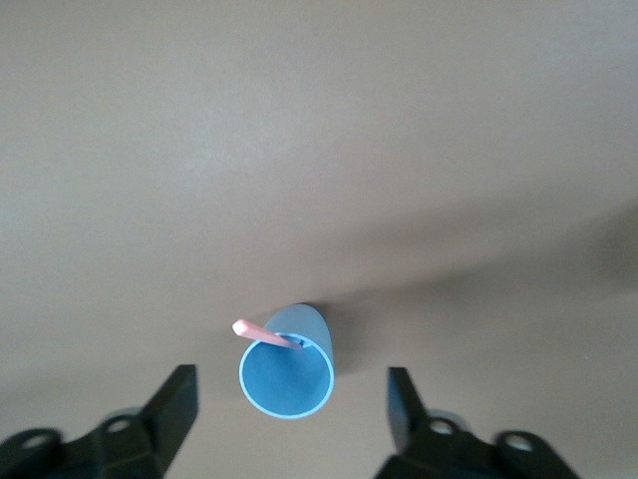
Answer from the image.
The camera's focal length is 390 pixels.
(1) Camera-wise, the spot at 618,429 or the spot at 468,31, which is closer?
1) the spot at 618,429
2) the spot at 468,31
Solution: 2) the spot at 468,31
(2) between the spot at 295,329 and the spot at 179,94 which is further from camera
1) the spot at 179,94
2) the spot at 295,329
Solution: 1) the spot at 179,94
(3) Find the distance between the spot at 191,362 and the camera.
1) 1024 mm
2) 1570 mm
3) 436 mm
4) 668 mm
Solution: 3) 436 mm
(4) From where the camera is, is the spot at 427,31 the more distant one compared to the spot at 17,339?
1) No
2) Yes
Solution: 1) No
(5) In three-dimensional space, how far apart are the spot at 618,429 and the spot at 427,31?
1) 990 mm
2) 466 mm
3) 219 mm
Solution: 2) 466 mm
